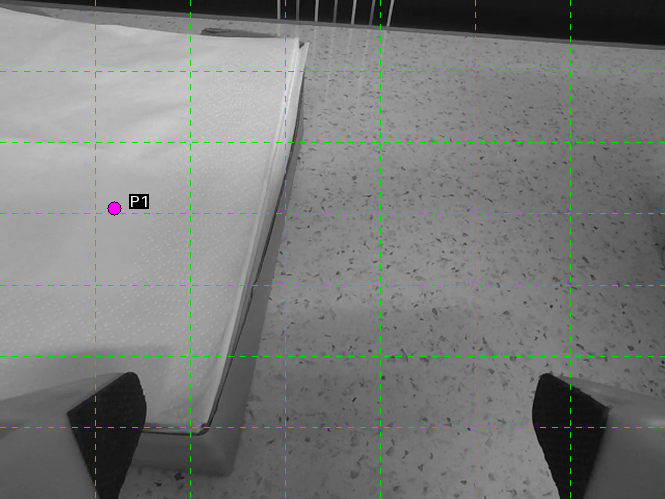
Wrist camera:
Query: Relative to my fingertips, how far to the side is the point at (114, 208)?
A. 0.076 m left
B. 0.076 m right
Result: A.
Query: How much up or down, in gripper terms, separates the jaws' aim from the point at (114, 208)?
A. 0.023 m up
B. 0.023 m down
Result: A.
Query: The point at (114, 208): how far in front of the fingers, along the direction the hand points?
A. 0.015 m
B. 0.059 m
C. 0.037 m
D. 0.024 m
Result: B.
